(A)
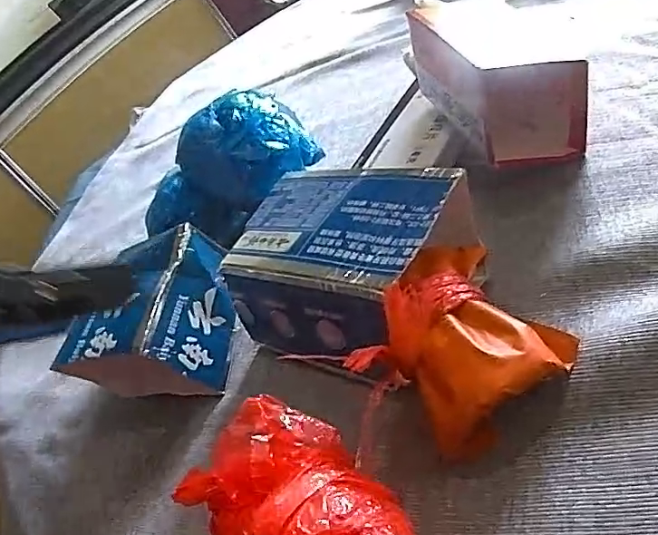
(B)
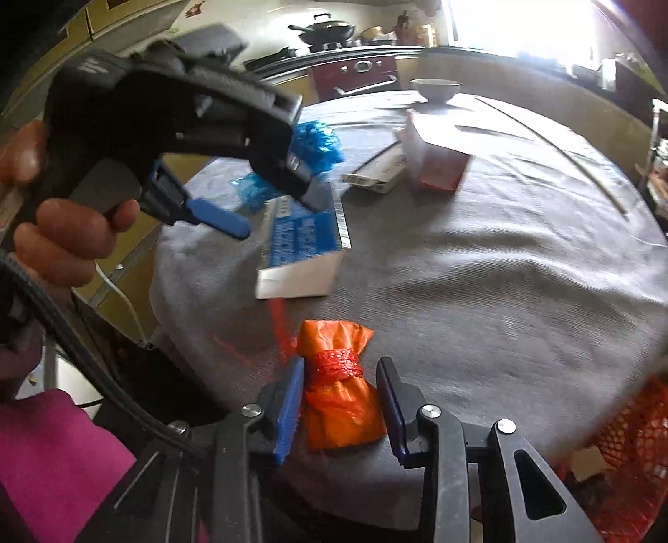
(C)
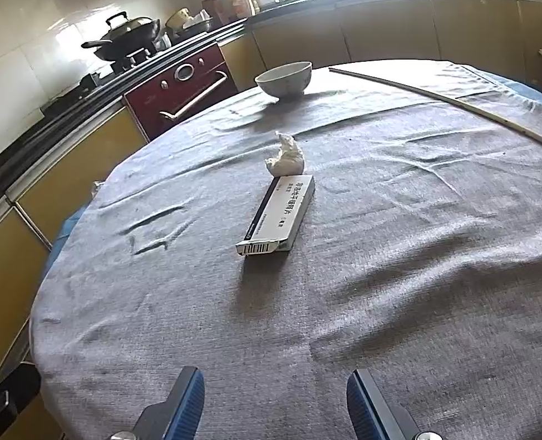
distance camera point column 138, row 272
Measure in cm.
36.3

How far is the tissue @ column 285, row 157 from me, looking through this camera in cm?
38.6

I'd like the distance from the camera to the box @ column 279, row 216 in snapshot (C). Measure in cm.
32.3

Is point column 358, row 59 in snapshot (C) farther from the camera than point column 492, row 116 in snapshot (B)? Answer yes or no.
yes

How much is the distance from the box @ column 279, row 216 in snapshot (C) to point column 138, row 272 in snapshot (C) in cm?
17.3

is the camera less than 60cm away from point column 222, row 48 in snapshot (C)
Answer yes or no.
no

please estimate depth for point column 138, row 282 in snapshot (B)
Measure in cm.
55.9

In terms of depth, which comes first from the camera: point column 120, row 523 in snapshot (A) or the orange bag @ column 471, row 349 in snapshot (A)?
orange bag @ column 471, row 349 in snapshot (A)

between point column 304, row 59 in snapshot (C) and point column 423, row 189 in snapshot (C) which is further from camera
point column 304, row 59 in snapshot (C)

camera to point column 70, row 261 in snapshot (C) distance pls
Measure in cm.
45.6

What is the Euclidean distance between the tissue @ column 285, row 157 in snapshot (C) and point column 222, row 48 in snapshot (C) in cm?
115.4

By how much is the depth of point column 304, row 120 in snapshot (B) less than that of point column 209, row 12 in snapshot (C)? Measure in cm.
135.7

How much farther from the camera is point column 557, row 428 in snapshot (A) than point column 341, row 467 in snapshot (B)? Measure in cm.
3.5

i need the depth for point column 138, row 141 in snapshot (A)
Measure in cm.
58.6

